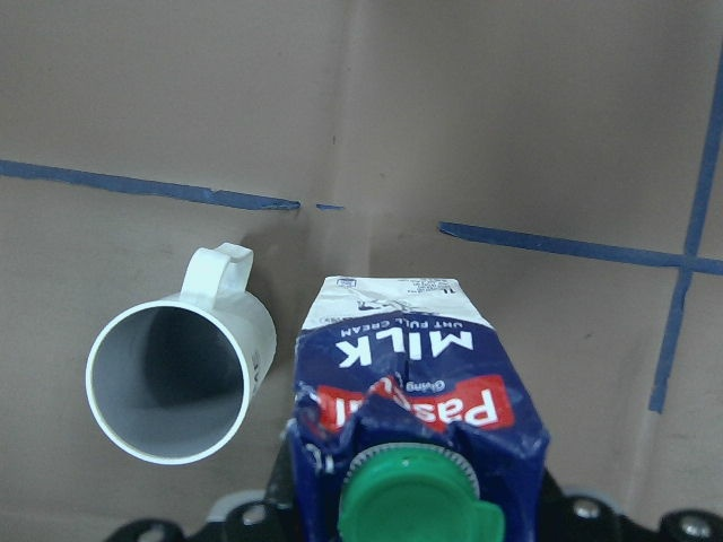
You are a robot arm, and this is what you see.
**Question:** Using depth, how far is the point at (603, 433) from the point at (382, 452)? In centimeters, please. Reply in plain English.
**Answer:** Estimated: 30.5 centimeters.

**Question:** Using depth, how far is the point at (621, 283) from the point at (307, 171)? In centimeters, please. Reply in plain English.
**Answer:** Estimated: 22.5 centimeters.

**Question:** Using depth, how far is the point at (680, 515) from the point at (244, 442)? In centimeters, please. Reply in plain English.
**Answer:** Estimated: 31.1 centimeters.

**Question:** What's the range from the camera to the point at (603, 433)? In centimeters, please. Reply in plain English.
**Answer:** Maybe 36.8 centimeters.

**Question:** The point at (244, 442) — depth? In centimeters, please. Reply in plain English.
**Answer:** Its depth is about 36.9 centimeters.

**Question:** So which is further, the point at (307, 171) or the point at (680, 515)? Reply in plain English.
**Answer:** Looks like the point at (307, 171).

